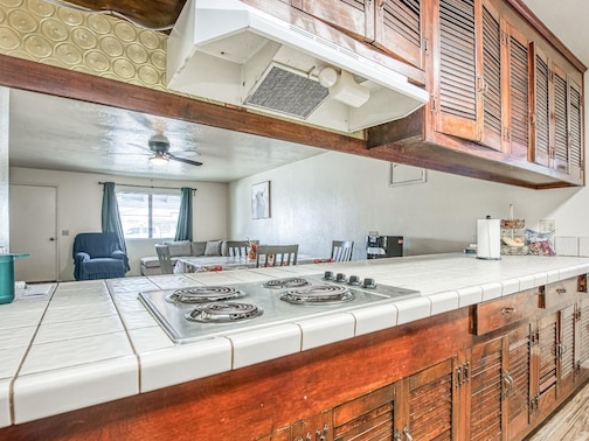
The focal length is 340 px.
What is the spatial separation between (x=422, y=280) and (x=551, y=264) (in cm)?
115

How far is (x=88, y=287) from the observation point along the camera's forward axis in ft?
4.26

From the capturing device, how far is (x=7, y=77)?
92 centimetres

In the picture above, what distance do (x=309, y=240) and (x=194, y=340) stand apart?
4.54 m

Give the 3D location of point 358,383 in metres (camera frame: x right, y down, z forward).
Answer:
(0.18, 0.44, 0.91)

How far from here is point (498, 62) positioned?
5.50 ft

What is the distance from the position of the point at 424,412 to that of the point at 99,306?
1.06 metres

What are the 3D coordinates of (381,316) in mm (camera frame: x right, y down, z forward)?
(239, 262, 901)

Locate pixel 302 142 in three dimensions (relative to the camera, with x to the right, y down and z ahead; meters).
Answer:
(0.04, -0.35, 1.51)

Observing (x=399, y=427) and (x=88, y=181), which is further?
(x=88, y=181)

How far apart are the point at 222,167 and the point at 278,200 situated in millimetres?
1254

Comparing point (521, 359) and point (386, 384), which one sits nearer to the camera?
point (386, 384)

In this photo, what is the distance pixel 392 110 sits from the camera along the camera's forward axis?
132 centimetres

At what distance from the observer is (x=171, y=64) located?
1058mm

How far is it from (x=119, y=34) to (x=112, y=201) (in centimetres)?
694

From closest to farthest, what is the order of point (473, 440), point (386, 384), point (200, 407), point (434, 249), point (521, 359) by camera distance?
1. point (200, 407)
2. point (386, 384)
3. point (473, 440)
4. point (521, 359)
5. point (434, 249)

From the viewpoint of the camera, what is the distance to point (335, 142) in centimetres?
156

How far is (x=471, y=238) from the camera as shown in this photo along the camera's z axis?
2899 millimetres

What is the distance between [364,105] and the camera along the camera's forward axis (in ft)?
4.68

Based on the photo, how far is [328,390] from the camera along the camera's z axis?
854 millimetres

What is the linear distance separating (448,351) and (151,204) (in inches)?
302

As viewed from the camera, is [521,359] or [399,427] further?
[521,359]

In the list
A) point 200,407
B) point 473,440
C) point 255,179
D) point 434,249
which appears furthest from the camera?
point 255,179
